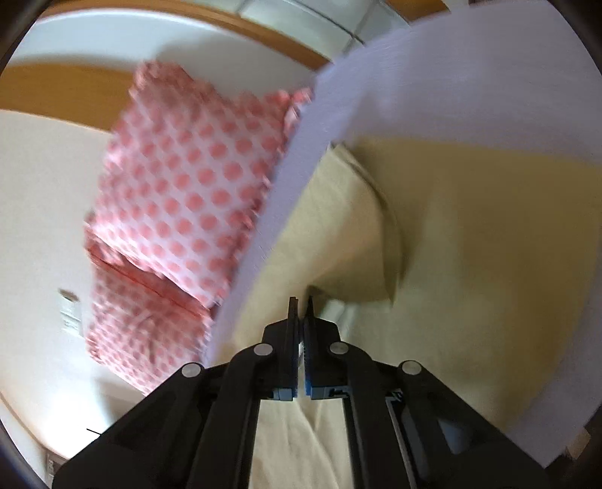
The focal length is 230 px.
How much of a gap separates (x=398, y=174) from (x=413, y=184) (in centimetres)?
1.6

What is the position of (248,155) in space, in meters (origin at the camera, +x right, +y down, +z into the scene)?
(-0.077, -0.135, 0.320)

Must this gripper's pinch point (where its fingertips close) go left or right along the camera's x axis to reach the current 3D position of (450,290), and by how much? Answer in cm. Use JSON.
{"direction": "right", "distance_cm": 6.4}

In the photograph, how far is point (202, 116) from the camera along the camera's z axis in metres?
0.318

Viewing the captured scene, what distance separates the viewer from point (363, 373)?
6.3 centimetres

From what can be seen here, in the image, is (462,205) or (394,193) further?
(394,193)

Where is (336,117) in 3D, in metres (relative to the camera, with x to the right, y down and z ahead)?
(0.040, -0.138, 0.221)

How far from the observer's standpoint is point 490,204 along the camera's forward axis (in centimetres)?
7.5

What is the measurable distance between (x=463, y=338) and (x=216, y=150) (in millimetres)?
362

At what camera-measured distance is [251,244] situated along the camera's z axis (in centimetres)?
33.3

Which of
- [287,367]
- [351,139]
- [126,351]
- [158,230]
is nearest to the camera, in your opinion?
[287,367]

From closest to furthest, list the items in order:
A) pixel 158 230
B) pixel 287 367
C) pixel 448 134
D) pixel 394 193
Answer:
pixel 287 367, pixel 448 134, pixel 394 193, pixel 158 230

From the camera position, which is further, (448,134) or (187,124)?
(187,124)

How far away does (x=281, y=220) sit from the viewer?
0.859 feet

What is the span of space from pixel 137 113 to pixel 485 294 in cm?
51.2

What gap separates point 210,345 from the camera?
39.9 centimetres

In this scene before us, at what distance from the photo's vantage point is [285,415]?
146 mm

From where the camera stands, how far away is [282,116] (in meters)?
0.351

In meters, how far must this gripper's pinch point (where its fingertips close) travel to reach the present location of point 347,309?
0.028

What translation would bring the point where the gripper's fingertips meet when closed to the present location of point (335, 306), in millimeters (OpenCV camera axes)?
(21, 1, 10)

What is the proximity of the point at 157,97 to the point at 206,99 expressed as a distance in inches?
3.95

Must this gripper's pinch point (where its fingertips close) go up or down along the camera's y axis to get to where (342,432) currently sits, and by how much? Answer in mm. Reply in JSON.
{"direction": "down", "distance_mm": 72}

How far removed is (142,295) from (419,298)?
0.597 meters

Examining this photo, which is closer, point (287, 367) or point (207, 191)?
point (287, 367)

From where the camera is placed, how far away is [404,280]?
109 millimetres

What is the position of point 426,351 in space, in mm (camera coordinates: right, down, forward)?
(56, 47, 84)

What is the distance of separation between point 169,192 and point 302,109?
0.812 feet
